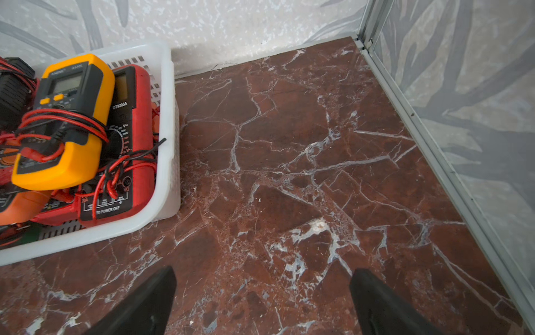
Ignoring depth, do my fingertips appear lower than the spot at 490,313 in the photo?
no
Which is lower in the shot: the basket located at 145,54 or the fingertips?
the fingertips
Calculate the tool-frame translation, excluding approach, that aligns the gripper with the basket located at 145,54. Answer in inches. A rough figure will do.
7 left, 4 up
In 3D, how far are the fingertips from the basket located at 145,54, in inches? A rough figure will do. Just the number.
13
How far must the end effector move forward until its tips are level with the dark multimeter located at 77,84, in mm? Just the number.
158
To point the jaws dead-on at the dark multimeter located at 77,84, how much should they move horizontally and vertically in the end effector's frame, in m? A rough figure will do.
0.20 left, 0.07 up
